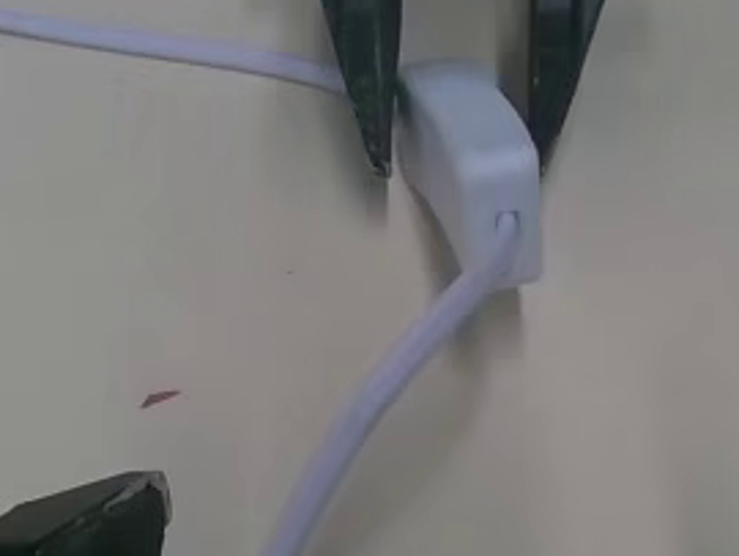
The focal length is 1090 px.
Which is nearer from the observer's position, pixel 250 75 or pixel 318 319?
pixel 318 319

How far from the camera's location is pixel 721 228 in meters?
0.207

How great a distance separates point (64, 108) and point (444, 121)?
3.84 inches

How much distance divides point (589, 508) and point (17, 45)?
17.7 cm

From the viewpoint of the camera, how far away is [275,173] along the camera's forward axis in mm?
231

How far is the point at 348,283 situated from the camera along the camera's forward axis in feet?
0.688

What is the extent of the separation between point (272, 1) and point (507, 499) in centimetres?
14.2

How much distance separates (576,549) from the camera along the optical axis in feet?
0.559

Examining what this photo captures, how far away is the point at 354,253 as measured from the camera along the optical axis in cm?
21.5

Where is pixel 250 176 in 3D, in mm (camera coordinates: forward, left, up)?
(232, 24, 21)

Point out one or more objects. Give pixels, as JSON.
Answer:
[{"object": "cord", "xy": [288, 527]}]

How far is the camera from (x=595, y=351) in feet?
0.635

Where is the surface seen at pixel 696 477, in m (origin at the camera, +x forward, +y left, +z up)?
(0.176, -0.055, -0.034)

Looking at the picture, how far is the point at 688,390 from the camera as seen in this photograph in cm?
18.7

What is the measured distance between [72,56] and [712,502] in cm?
17.8

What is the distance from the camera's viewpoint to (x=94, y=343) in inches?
8.24

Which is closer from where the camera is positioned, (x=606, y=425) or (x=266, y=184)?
(x=606, y=425)
